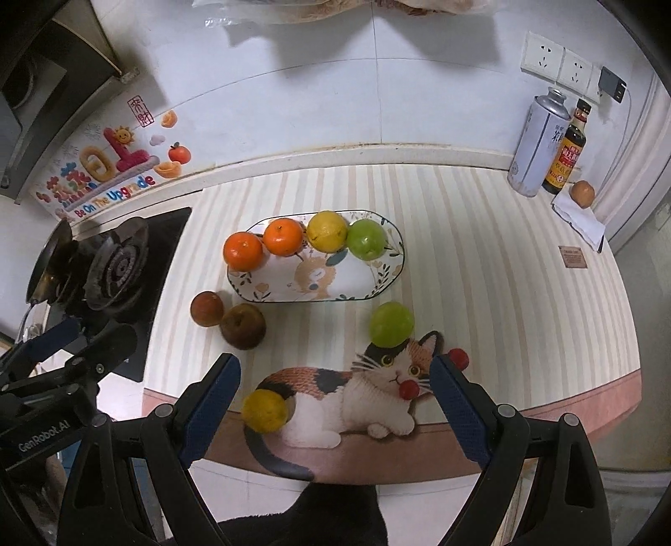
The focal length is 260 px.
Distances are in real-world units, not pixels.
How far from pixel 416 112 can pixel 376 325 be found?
15.22 inches

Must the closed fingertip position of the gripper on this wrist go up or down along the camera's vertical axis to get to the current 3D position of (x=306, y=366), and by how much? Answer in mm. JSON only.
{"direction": "down", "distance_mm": 75}

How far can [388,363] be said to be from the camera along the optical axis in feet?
1.07

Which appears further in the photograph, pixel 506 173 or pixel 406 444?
pixel 506 173

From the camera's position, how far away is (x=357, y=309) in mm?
366

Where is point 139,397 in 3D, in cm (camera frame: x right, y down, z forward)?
(-35.9, 20.7, 34.2)

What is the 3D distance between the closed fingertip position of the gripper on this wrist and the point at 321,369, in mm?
221

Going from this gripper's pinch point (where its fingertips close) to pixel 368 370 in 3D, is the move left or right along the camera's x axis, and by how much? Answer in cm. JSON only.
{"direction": "right", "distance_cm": 4.4}

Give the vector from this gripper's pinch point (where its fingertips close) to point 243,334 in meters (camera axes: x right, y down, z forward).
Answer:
(-0.118, 0.028, 0.189)

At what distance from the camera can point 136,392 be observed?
1.138 ft

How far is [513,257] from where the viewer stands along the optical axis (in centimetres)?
36.3

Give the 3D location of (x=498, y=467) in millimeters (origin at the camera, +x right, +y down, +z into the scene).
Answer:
(43, 48, 45)

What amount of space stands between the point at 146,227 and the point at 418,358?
58.6 centimetres

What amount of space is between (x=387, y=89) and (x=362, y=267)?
316mm

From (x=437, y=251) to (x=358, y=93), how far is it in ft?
1.00

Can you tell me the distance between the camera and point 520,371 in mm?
286

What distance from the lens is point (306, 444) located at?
291mm

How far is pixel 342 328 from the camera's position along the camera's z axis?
357 mm

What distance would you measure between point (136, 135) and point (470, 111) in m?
0.70

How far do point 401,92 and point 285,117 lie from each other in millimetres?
218

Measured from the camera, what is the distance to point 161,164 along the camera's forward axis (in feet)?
1.57

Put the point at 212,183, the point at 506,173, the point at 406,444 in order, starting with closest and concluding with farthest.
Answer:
the point at 406,444, the point at 506,173, the point at 212,183

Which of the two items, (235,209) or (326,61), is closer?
(326,61)

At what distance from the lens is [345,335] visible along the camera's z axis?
13.84 inches

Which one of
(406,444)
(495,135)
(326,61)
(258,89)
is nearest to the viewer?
(406,444)

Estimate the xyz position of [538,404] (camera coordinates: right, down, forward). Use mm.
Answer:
(296, 172, 257)

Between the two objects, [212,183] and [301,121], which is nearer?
[301,121]
